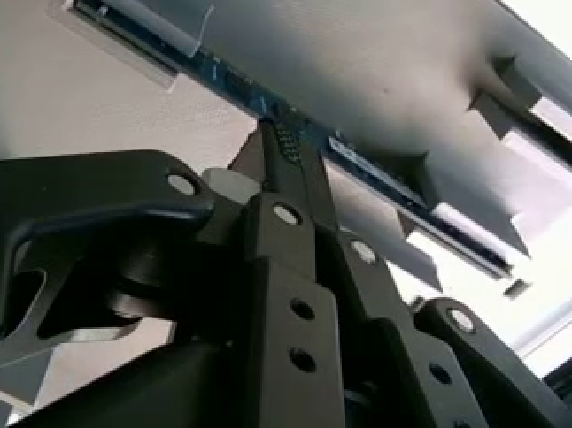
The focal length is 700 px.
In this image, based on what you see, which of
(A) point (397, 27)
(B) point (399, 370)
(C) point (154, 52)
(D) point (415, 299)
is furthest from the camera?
(D) point (415, 299)

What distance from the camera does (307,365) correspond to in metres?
0.088

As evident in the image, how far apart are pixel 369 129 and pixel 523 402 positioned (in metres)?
0.108

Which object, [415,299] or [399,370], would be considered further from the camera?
[415,299]

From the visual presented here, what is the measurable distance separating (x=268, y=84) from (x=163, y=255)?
0.305ft

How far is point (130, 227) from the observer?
106 mm

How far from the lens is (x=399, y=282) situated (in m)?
0.220

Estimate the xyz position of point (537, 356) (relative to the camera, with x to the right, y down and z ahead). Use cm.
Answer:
(9.0, 5.1, 25.9)

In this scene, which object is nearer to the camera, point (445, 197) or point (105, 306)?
point (105, 306)

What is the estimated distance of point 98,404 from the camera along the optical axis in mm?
74

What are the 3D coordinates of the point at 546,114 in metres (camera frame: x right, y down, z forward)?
(0.063, -0.024, 0.176)

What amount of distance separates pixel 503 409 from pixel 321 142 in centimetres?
9.6

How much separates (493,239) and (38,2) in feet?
0.450

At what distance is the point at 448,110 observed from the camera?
201mm

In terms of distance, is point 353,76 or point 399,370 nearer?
point 399,370

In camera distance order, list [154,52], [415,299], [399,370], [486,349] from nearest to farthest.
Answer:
[399,370] < [486,349] < [154,52] < [415,299]

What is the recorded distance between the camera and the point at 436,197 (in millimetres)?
192

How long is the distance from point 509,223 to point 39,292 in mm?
153

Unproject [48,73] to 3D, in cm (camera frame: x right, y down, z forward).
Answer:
(-6.6, -3.9, 19.0)

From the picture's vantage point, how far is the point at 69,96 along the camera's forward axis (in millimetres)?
194

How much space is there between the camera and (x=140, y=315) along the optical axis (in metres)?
0.113

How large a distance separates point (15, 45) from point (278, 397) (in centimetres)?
14.6

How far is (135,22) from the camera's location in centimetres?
16.2
